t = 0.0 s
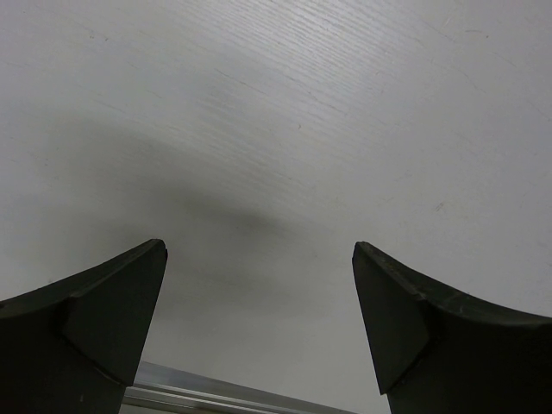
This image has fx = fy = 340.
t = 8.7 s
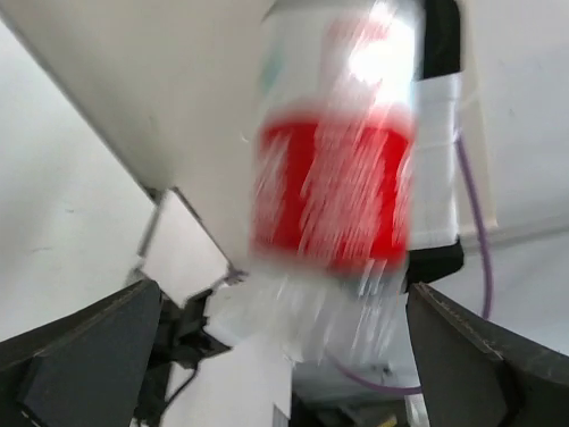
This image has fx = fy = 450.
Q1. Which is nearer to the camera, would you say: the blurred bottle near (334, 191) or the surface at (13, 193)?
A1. blurred bottle near (334, 191)

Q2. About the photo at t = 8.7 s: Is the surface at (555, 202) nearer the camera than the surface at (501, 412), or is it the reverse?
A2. surface at (501, 412)

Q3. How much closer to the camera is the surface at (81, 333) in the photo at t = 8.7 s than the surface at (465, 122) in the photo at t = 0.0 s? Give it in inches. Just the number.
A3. 5.1

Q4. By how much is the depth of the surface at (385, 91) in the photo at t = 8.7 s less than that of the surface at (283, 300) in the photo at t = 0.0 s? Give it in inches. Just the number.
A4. 4.3

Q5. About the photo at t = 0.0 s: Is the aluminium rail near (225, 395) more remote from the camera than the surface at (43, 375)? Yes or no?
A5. Yes

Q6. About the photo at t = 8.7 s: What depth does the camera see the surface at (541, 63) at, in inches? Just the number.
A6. 27.5

